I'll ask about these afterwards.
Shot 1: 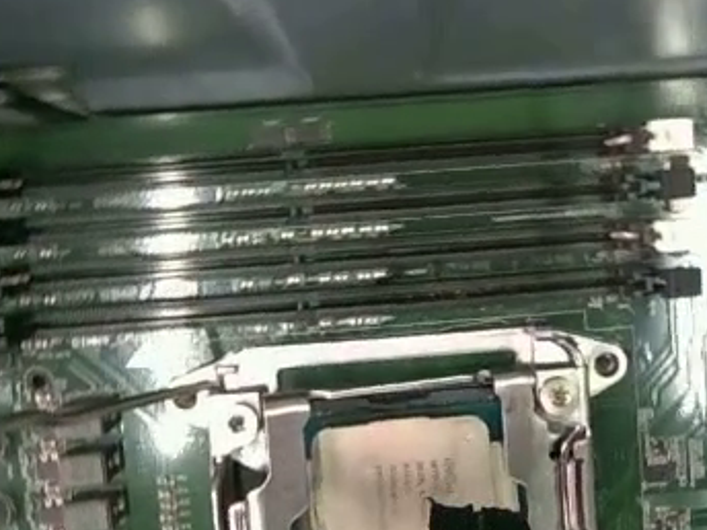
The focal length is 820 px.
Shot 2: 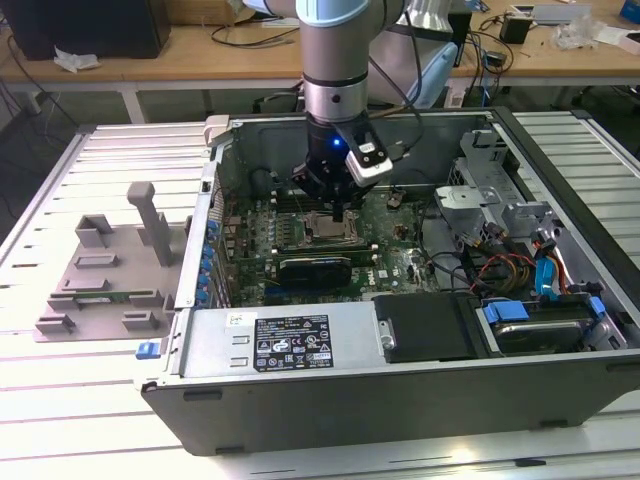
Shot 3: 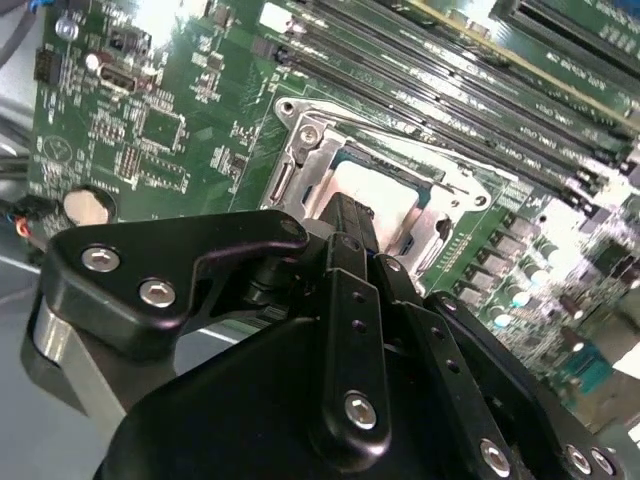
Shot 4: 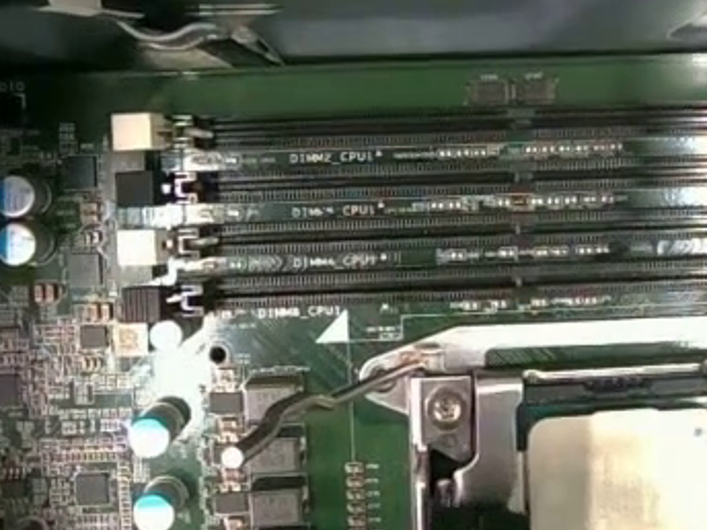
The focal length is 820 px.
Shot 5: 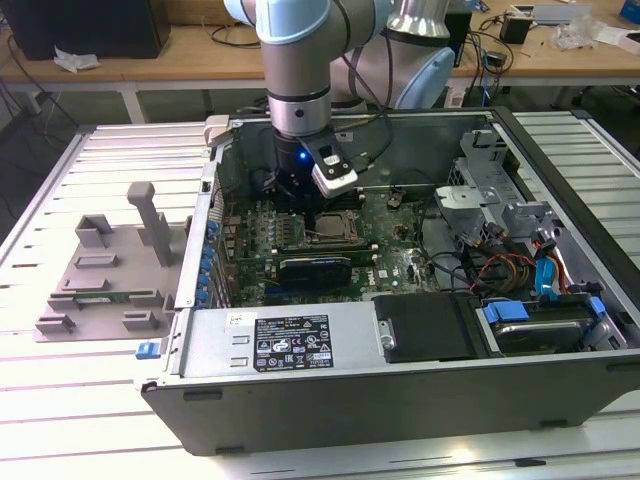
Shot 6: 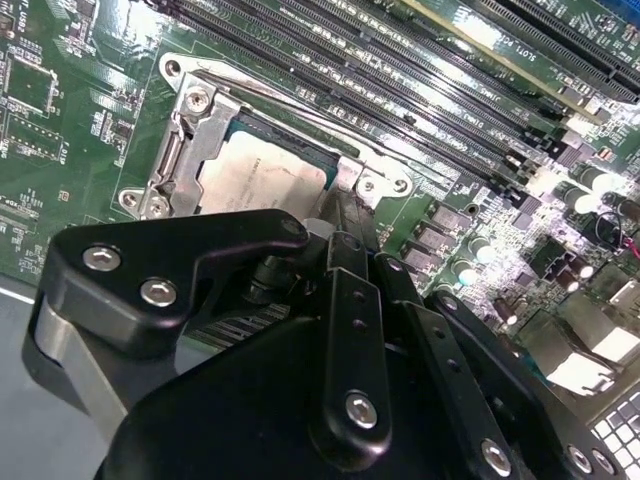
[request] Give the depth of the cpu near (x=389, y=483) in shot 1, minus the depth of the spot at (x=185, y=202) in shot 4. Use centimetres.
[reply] 2.6 centimetres.
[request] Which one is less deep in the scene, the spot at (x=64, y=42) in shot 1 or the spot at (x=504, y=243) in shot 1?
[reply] The spot at (x=64, y=42) in shot 1.
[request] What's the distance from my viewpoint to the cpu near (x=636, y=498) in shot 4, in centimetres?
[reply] 15.8 centimetres.
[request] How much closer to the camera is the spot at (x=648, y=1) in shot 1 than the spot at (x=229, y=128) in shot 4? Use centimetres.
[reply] 5.1 centimetres.
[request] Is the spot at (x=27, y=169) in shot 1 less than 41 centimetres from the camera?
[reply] Yes.
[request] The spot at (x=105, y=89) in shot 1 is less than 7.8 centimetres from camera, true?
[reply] No.
